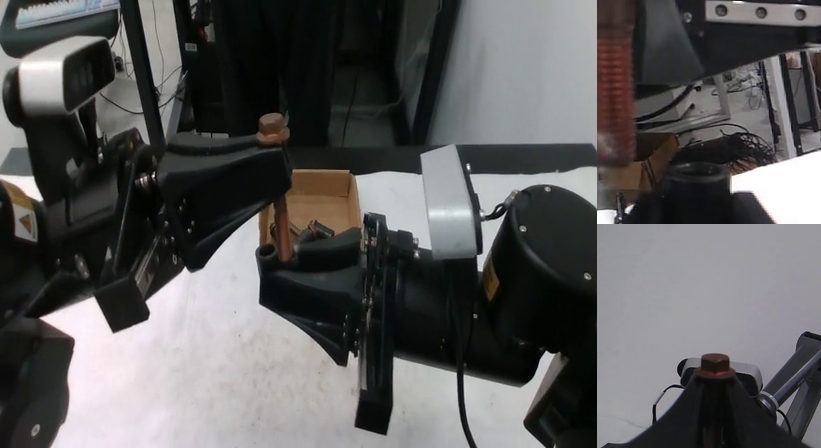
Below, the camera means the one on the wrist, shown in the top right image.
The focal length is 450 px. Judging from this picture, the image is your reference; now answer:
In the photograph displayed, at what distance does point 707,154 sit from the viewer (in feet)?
6.741

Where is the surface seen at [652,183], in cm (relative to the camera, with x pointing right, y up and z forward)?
(-25.2, -31.6, 196.8)

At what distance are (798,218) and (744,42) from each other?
0.456m

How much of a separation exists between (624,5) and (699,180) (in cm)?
4.5

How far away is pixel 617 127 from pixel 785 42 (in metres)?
0.099

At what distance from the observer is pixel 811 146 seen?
7.483 feet

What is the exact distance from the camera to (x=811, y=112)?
7.957ft

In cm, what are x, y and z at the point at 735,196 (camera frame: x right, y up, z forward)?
(0.7, -2.1, 11.4)

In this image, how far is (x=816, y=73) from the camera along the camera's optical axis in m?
2.461

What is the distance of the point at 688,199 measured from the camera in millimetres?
106

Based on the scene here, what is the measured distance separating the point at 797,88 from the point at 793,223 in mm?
1860

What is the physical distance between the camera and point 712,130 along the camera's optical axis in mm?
2760

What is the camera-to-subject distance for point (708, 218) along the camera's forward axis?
4.19 inches

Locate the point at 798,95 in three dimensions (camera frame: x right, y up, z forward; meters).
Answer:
(0.478, 0.090, 2.387)

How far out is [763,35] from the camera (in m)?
0.167

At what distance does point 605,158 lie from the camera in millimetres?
89
